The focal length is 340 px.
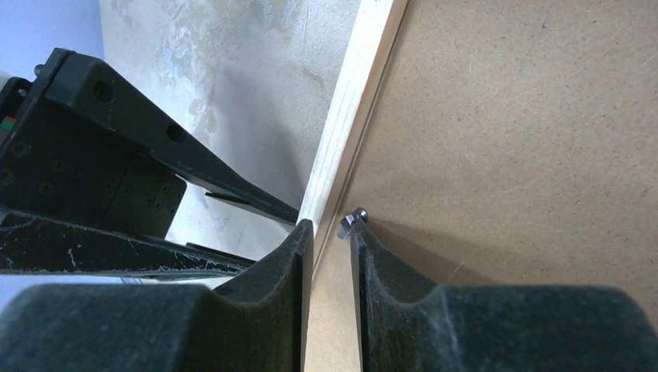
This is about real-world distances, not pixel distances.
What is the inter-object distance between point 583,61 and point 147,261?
0.549ft

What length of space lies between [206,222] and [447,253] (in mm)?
234

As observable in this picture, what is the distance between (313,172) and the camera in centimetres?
15.1

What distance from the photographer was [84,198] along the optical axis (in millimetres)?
142

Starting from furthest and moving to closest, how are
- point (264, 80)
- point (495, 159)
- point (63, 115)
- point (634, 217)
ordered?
point (264, 80), point (63, 115), point (495, 159), point (634, 217)

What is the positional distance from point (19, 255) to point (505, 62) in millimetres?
165

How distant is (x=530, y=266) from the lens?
0.340ft

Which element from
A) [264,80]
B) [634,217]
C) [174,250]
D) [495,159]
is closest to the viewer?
[634,217]

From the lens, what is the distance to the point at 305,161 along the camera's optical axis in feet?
0.611

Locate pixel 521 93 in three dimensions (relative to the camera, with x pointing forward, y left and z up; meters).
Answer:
(0.096, -0.054, 0.028)

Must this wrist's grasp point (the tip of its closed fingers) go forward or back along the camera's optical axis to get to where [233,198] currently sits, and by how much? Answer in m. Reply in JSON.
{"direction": "forward", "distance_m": 0.030}

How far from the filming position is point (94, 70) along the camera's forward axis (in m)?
0.120

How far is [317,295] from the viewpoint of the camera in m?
0.187

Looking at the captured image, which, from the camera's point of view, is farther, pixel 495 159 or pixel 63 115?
pixel 63 115

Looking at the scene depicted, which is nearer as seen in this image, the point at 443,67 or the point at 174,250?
the point at 443,67

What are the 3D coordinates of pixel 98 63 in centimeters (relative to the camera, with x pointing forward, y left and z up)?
(12.1, 8.6, 4.7)

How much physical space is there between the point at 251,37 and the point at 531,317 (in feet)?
0.688

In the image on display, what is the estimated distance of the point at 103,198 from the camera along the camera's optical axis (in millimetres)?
151

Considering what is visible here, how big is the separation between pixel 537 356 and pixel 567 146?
0.081 metres

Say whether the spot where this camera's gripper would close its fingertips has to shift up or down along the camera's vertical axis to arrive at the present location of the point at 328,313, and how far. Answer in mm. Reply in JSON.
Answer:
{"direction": "down", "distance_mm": 51}

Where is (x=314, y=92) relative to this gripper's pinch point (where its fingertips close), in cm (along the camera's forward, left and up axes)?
(2.2, 0.9, 6.6)

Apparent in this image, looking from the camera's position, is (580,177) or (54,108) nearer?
(580,177)

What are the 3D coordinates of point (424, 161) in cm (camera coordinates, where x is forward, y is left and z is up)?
(12.3, -3.2, 1.1)

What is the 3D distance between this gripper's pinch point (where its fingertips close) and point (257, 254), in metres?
0.114

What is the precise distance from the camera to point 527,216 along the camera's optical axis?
102 mm

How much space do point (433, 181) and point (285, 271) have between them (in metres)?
0.064

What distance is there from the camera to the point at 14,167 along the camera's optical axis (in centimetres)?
11.4
